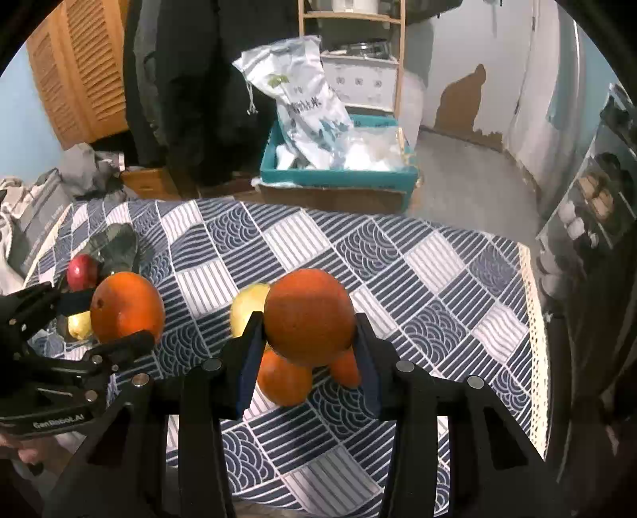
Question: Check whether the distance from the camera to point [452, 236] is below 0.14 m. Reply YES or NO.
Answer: NO.

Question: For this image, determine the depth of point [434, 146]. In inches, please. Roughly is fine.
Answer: Approximately 48 in.

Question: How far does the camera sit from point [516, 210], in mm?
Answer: Approximately 912 mm.

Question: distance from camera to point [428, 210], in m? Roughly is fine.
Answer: Approximately 0.93 m.

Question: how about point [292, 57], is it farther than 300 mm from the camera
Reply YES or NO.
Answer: YES.

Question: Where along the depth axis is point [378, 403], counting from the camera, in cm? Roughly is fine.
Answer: Approximately 6 cm.

